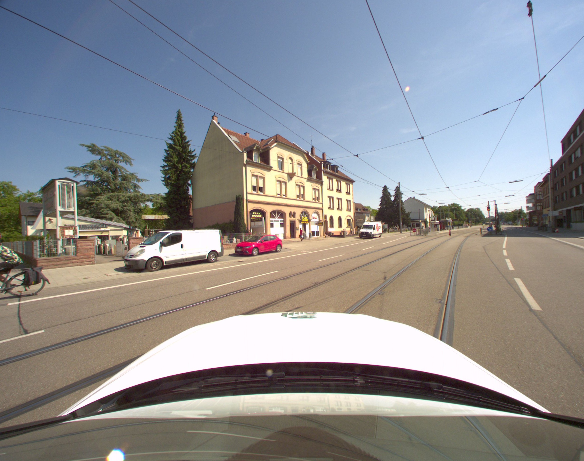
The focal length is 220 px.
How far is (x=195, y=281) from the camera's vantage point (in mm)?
7663

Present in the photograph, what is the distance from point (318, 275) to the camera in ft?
24.8

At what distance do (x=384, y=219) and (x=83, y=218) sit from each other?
7672 cm

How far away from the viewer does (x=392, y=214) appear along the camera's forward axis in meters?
76.7

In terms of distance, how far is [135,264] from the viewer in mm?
9904

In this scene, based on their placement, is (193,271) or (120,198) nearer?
(193,271)

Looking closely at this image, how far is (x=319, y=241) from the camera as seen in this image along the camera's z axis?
2916cm

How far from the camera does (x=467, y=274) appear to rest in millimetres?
6928

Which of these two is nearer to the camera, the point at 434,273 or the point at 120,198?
the point at 434,273

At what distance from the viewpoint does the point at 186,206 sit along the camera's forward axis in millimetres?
32838

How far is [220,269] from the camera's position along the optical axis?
10501 mm

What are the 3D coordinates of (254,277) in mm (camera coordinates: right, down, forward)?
(-1453, 1680, 7683)

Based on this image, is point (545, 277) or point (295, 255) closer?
point (545, 277)

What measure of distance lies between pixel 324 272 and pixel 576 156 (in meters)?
56.3

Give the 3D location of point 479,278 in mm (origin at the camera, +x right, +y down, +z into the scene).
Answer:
(5305, 1406, 6323)

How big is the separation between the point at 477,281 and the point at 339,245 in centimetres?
1734

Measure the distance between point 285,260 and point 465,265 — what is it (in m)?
8.27

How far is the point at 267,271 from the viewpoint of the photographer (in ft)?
28.9

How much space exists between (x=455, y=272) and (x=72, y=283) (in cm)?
1381

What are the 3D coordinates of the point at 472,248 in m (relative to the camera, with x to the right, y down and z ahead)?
(11.35, 1.24, 14.03)

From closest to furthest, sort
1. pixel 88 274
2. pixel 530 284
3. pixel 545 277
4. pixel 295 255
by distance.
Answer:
pixel 530 284, pixel 545 277, pixel 88 274, pixel 295 255

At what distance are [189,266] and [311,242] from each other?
16.7 m

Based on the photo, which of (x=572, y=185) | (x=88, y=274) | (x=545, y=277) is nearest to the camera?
(x=545, y=277)
